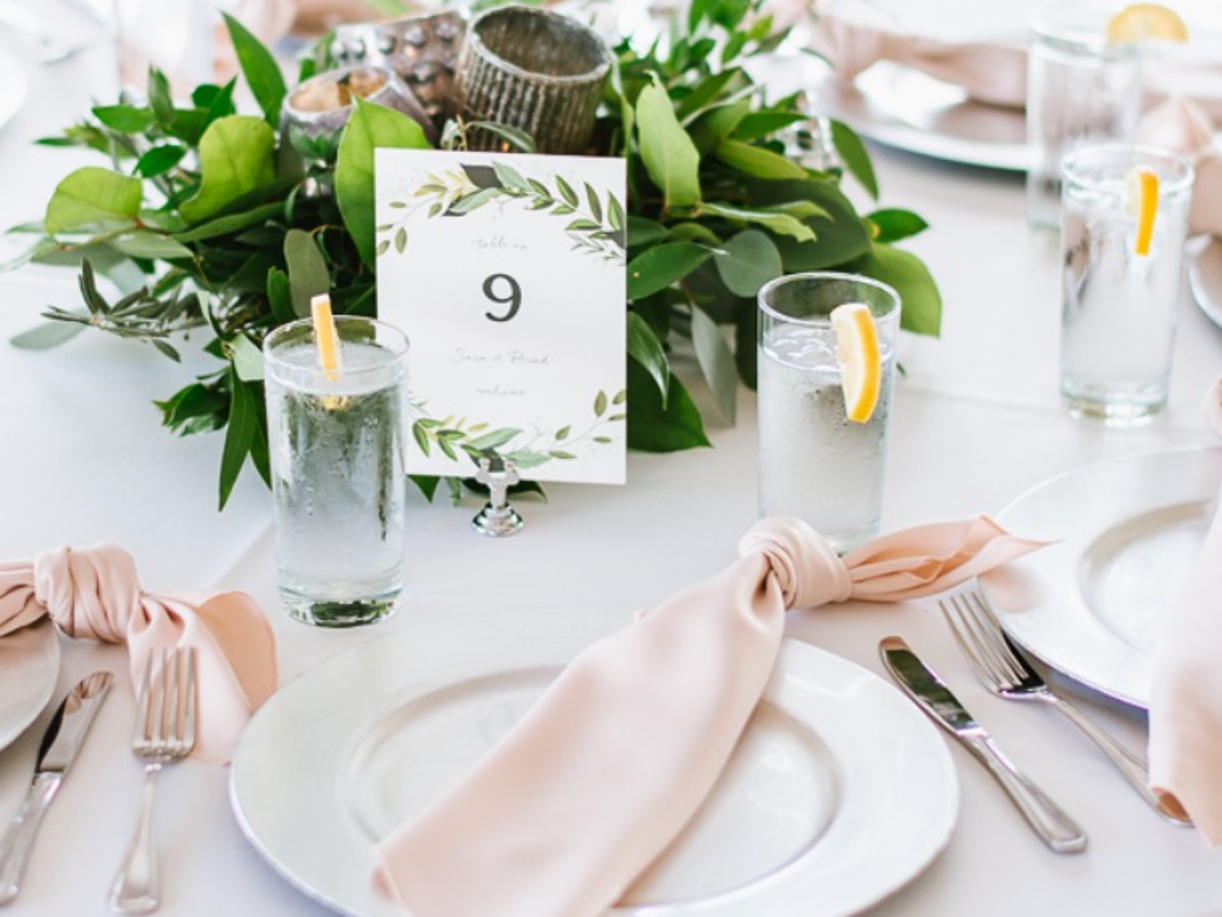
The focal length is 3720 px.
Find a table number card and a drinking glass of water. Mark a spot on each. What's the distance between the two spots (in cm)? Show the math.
Table number card: pixel (507, 309), depth ≈ 178.6 cm
Drinking glass of water: pixel (338, 468), depth ≈ 169.2 cm
Gap in the image plane ≈ 10.7 cm
Depth gap = 178.6 - 169.2 = 9.4 cm
Distance = sqrt(gap in the image plane^2 + depth gap^2) = sqrt(10.7^2 + 9.4^2) = 14.2 cm
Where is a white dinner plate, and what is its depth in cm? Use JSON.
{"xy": [711, 883], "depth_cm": 148.4}
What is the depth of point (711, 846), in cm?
150.9
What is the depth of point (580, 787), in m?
1.523
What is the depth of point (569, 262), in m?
1.776
